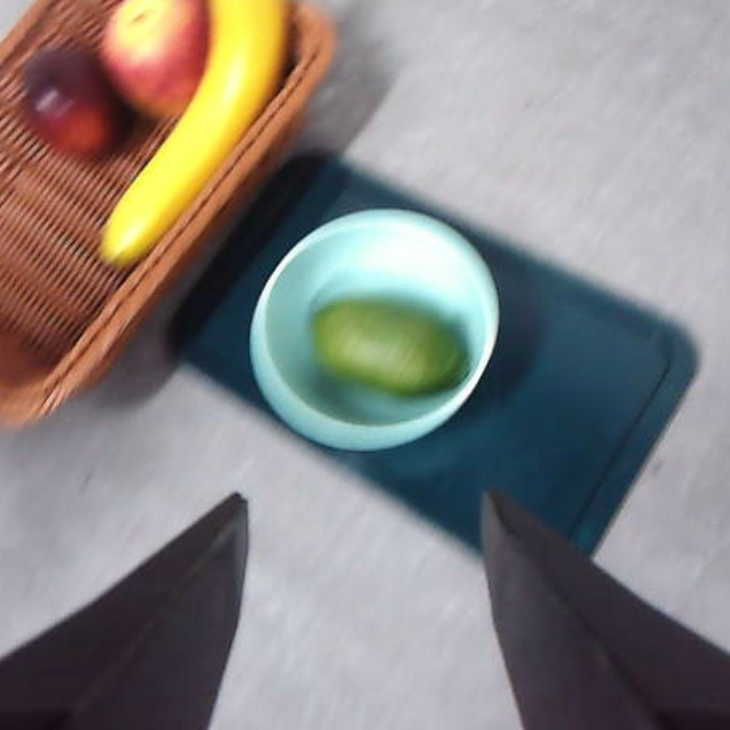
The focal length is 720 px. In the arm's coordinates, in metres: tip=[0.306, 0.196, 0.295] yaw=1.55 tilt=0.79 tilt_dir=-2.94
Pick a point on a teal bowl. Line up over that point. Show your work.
Teal bowl: at (372, 241)
Going straight down, the gripper lands at: (471, 600)
Gap right in the image ≈ -0.039 m
Gap up in the image ≈ 0.172 m
Image right, in the arm's axes = (cos(yaw), sin(yaw)) = (cos(1.55), sin(1.55)) = (0.021, 1.000)
Image up, in the arm's axes = (-sin(yaw), cos(yaw)) = (-1.000, 0.021)
Move = gap right × image right + gap up × image up = -0.039 × (0.021, 1.000) + 0.172 × (-1.000, 0.021) = (-0.173, -0.035) m
New position = tip + move = (0.306, 0.196) + (-0.173, -0.035) = (0.133, 0.161) m
Distance to move = √((-0.173)² + (-0.035)²) = 0.177 m
Lined up before the move (within 0.02 m)? 0.177 ≥ 0.02, so no
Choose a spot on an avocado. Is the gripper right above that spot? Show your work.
Avocado: at (388, 344)
Going straight down, the gripper lands at: (471, 600)
Gap right in the image ≈ -0.030 m
Gap up in the image ≈ 0.113 m
Image right, in the arm's axes = (cos(yaw), sin(yaw)) = (cos(1.55), sin(1.55)) = (0.021, 1.000)
Image up, in the arm's axes = (-sin(yaw), cos(yaw)) = (-1.000, 0.021)
Move = gap right × image right + gap up × image up = -0.030 × (0.021, 1.000) + 0.113 × (-1.000, 0.021) = (-0.114, -0.028) m
New position = tip + move = (0.306, 0.196) + (-0.114, -0.028) = (0.192, 0.168) m
Distance to move = √((-0.114)² + (-0.028)²) = 0.117 m
Lined up (within 0.02 m)? 0.117 ≥ 0.02, so no
